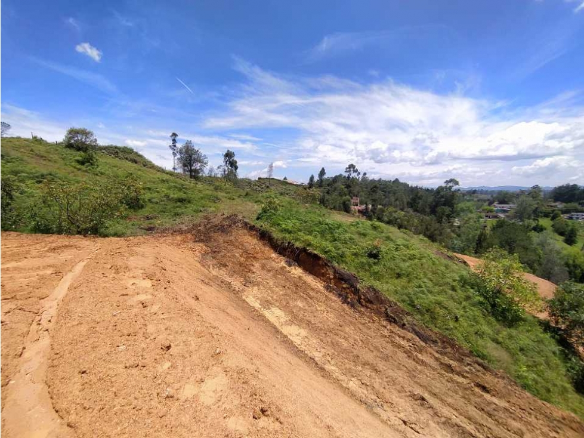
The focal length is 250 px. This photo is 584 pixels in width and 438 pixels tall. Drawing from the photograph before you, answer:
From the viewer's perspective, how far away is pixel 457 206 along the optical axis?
214ft

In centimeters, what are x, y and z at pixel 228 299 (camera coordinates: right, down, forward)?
(-226, 286, 897)

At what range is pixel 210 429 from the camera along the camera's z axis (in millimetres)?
3580

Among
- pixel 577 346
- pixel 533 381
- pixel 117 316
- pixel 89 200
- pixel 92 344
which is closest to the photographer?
pixel 92 344

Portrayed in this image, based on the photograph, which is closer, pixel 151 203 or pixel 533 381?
pixel 533 381

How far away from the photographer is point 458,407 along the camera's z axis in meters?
6.76

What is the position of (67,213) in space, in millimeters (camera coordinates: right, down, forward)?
(-9900, -223, 11148)

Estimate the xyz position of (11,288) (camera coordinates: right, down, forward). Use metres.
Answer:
(-6.24, 1.55, 5.64)

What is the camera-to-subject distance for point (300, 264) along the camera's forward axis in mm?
12117

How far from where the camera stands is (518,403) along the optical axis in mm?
7020

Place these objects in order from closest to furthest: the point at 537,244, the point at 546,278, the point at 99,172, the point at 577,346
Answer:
the point at 577,346 < the point at 99,172 < the point at 546,278 < the point at 537,244

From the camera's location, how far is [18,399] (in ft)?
11.0

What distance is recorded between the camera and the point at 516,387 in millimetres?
7375

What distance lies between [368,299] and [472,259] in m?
18.0

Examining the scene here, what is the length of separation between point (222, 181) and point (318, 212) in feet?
61.2

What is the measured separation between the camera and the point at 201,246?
12352mm

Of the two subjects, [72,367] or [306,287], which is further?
[306,287]

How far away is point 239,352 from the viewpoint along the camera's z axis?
552cm

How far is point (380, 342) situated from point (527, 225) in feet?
181

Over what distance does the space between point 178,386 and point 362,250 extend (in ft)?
31.6

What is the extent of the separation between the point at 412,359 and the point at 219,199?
17.1 metres

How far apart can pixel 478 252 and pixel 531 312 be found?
25.0 metres

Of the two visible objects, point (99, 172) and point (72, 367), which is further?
point (99, 172)
